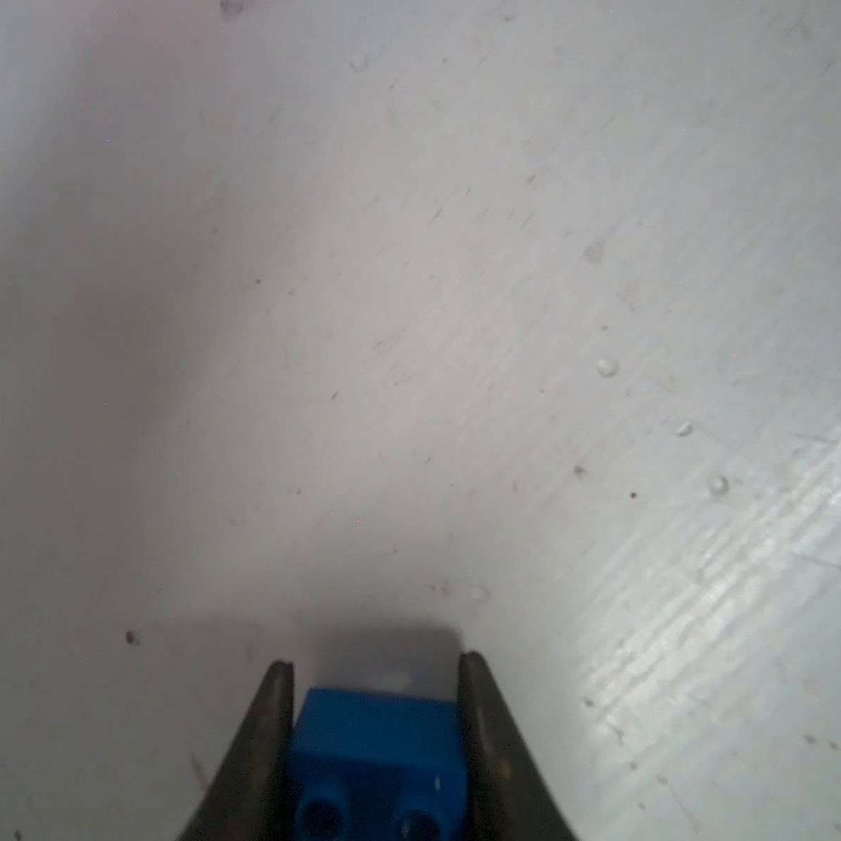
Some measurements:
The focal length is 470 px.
(1) How far is the studs-up blue brick at [377, 778] from the end effector fingertips? Reply in plain English.
Solution: Roughly 2.1 cm.
